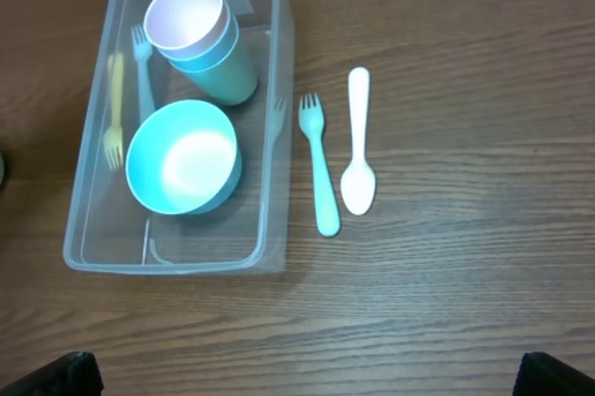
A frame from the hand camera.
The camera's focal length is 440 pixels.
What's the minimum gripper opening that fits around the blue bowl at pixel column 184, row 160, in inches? 4.4 inches
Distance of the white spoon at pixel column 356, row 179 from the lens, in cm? 42.5 centimetres
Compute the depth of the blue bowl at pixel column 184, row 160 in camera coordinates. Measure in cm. 46.7 centimetres
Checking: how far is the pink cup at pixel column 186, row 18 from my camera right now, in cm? 39.2 centimetres
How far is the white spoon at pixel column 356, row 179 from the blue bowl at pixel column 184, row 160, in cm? 18.5 centimetres
